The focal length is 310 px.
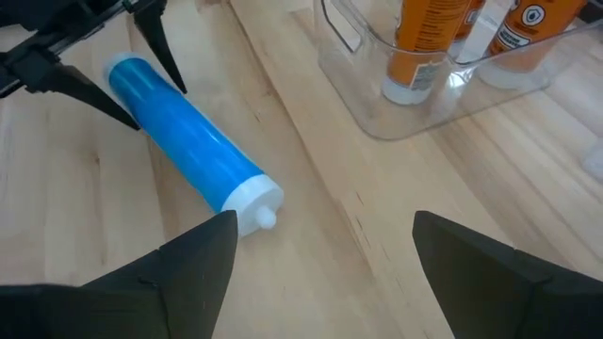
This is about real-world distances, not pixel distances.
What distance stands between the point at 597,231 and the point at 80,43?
0.569 metres

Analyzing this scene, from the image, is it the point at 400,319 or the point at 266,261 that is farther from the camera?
the point at 266,261

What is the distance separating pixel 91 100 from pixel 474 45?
40.0cm

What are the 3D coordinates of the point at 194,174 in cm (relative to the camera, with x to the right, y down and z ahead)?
(-7.8, 0.2, 22.7)

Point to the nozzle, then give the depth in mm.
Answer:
(257, 209), 220 mm

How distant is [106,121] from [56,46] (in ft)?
0.323

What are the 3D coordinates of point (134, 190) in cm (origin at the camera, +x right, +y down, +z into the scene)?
(-14.6, 1.7, 27.0)

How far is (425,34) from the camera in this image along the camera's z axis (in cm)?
24.0

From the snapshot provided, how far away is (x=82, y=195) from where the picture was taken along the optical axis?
268 millimetres

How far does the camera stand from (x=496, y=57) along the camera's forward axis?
0.730 ft

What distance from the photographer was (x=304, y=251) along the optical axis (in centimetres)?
23.7

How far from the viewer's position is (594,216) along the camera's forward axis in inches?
9.68

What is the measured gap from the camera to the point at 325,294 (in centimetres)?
22.1

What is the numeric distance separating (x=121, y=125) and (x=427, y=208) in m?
0.303

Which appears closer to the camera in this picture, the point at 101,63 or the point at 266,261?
the point at 266,261

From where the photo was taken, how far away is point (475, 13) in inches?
11.73

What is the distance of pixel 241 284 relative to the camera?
0.226 metres

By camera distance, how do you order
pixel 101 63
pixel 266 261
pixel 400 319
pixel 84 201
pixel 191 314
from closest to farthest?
pixel 191 314
pixel 400 319
pixel 266 261
pixel 84 201
pixel 101 63
